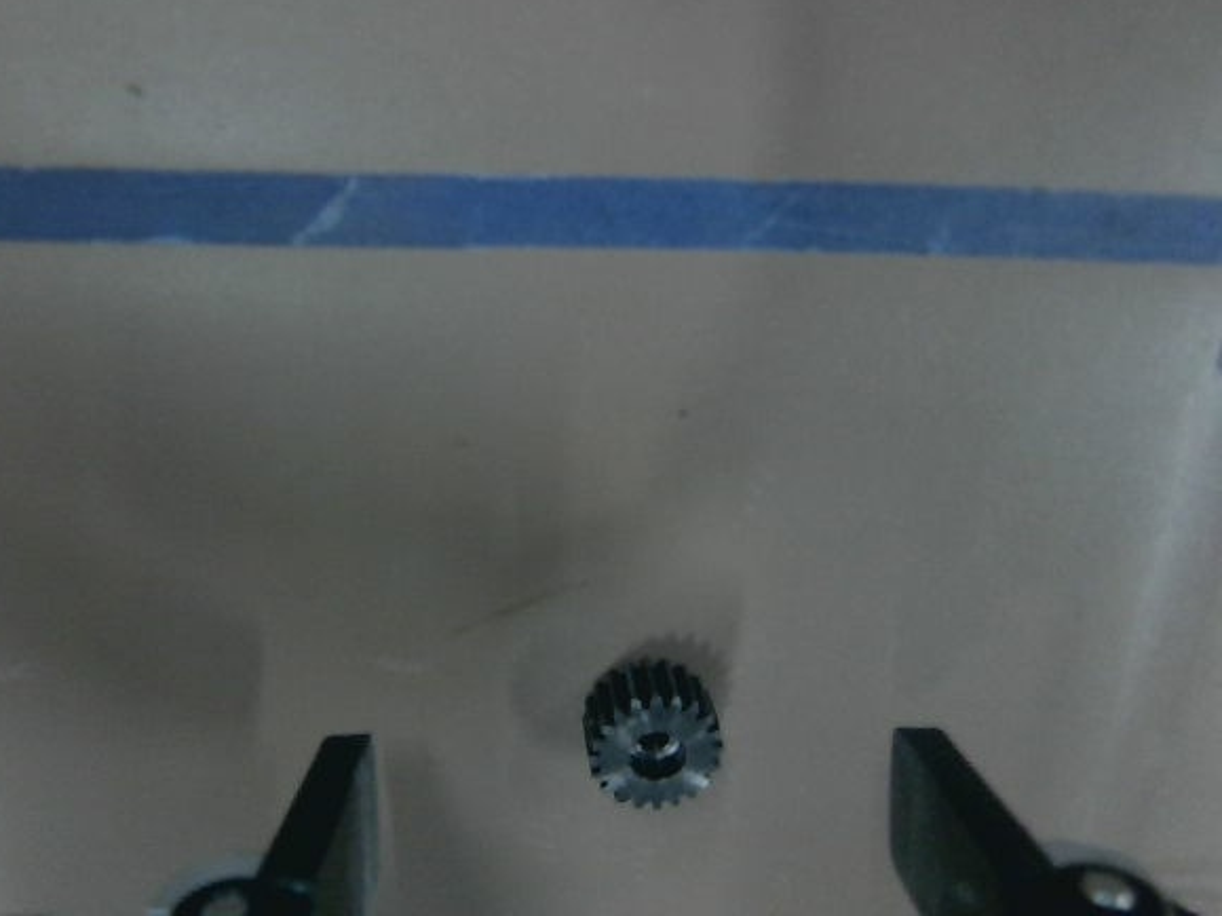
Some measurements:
How much is the width of the small black toothed bearing gear @ x=653, y=727? (in millimetres) Digits only.
Answer:
21
Say the depth of the small black toothed bearing gear @ x=653, y=727. (in millimetres) Digits only.
Answer:
154
